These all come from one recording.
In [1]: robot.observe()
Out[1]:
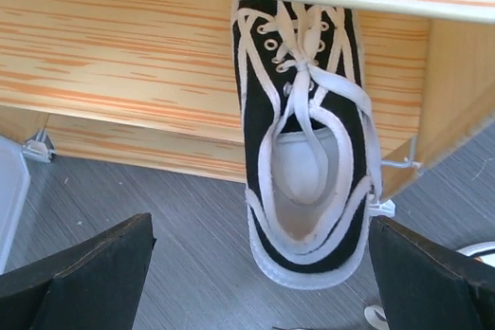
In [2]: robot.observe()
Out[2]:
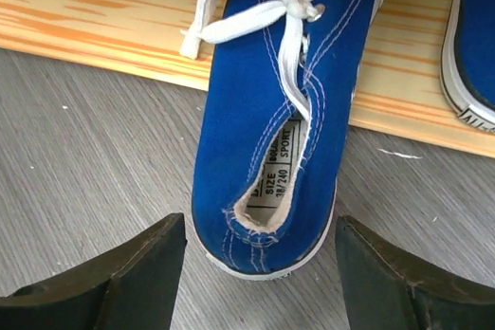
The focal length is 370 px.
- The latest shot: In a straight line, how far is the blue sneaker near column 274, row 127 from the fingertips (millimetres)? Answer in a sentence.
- Measured from the fingertips, the blue sneaker near column 274, row 127 is 44mm away.
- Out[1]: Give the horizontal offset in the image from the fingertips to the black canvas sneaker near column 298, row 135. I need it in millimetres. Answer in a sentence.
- I need to move sideways to line up with the black canvas sneaker near column 298, row 135, and the move is 22mm to the right.
